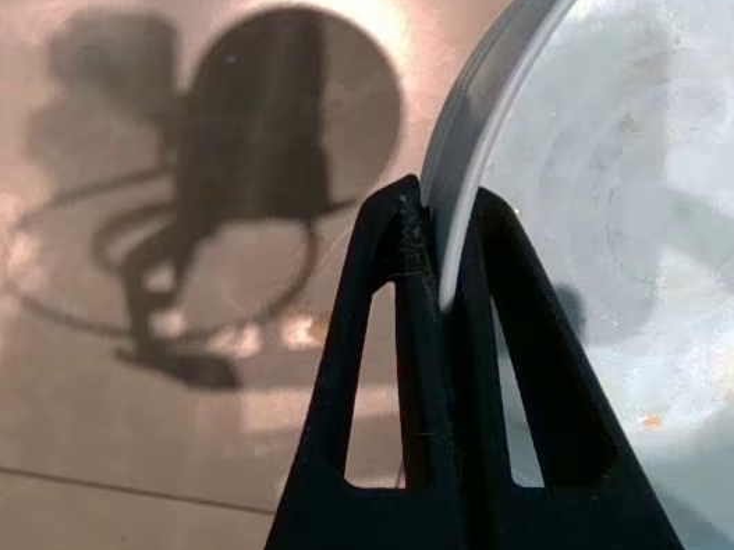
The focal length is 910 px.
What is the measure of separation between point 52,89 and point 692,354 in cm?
49.9

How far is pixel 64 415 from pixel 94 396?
0.025 meters

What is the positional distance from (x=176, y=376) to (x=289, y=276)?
10.7 cm

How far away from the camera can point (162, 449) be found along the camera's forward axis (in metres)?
0.645

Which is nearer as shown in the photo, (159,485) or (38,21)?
(38,21)

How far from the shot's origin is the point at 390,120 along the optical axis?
0.608 m

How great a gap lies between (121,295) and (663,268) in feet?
1.628

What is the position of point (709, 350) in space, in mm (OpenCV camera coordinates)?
(67, 15, 179)

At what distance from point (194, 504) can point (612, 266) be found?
1.786 feet

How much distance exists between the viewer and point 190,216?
606 millimetres

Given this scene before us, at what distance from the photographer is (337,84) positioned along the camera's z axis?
598 millimetres

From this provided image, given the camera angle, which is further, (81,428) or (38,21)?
(81,428)

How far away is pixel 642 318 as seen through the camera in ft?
0.572

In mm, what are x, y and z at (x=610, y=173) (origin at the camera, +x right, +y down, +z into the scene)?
(44, -19, 166)

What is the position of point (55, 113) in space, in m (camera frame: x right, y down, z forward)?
(-0.205, -0.105, 0.581)

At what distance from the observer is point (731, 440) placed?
18.1 centimetres

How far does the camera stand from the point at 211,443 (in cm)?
64.8

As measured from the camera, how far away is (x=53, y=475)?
64.0 cm

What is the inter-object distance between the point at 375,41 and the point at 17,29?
0.751 feet

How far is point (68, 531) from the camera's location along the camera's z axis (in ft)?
2.132
